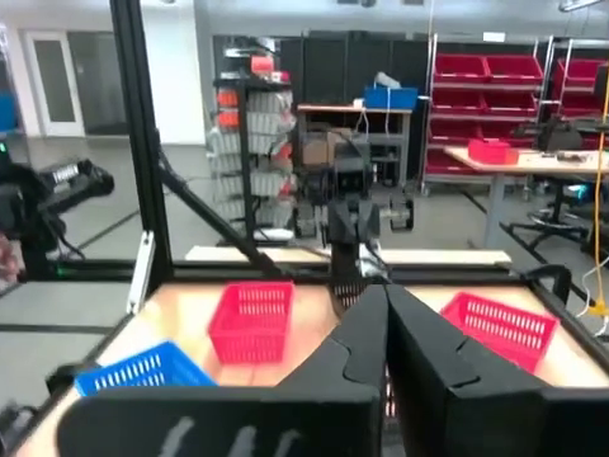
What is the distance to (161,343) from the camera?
51.8cm

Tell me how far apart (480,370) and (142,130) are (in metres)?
0.74

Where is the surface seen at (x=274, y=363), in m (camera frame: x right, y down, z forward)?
(-0.038, 0.180, 0.552)

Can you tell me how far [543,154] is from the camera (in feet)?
8.45

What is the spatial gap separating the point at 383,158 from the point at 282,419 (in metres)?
4.26

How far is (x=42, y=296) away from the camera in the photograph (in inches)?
90.37

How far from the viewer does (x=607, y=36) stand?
13.565 feet

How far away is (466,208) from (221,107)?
2502 millimetres

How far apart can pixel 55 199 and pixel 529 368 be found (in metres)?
0.82

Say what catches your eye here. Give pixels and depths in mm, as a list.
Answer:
- red basket [501, 323]: 585 mm

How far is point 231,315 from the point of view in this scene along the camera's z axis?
0.65 metres

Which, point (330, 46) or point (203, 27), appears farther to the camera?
point (203, 27)

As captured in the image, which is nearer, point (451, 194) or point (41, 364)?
point (41, 364)

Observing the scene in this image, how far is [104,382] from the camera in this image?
0.48 metres

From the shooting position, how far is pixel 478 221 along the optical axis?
3.48m

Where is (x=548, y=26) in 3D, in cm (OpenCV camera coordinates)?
(260.9, -216.5, 415.0)

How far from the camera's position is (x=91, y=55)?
14.528 feet
